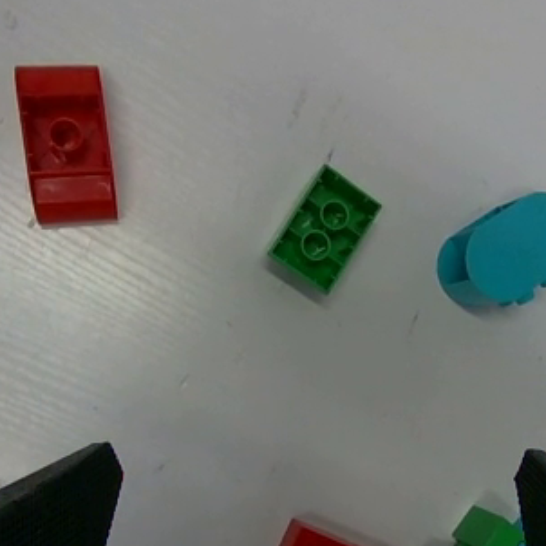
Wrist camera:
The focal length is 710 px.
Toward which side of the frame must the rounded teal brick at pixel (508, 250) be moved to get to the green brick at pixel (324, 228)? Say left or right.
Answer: Left
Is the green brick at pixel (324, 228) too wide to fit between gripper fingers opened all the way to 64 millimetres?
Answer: Nope
